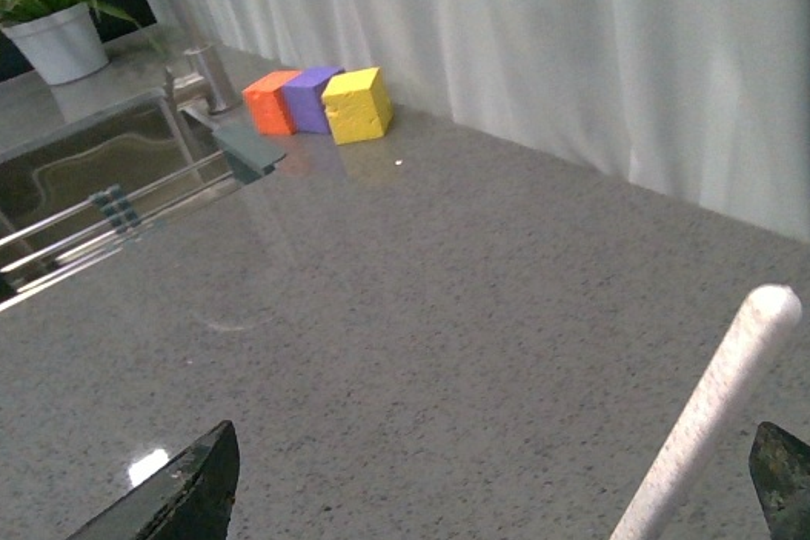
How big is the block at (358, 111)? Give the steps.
Physical size ~ 7.5 cm
Edge pixels: (349, 73), (366, 139)
Size in the image = sqrt((366 - 349)**2 + (139 - 73)**2) = 68 px
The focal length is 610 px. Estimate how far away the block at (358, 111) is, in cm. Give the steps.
Depth = focal length * physical size / size in the image = 610 * 7.5 / 68 = 67.3 cm
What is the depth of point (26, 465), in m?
0.413
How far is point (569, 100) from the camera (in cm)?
52.2
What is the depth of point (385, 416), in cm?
37.3
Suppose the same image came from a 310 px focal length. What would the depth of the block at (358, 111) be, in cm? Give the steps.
Depth = focal length * physical size / size in the image = 310 * 7.5 / 68 = 34.2 cm
